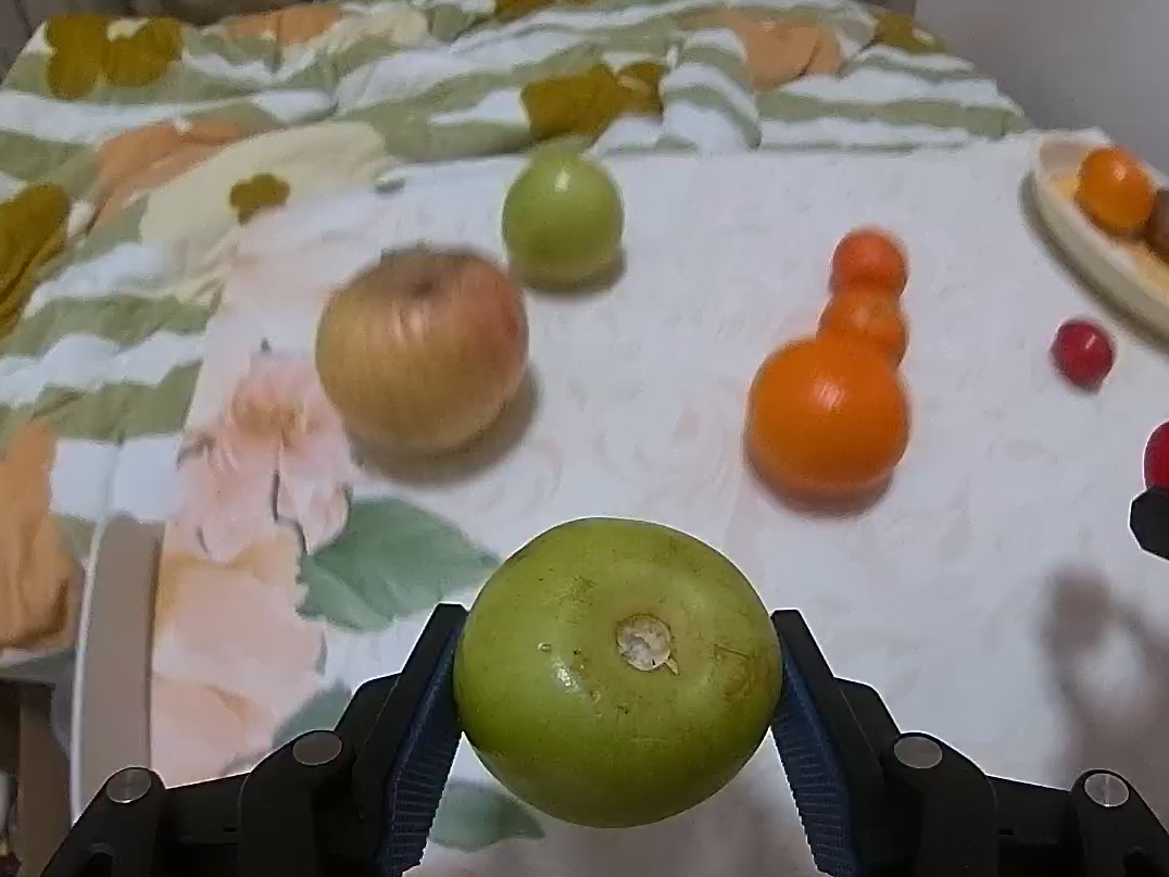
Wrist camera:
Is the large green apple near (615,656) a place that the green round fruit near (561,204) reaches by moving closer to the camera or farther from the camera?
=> closer
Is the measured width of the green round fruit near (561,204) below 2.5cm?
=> no
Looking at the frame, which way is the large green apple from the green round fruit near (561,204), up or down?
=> down
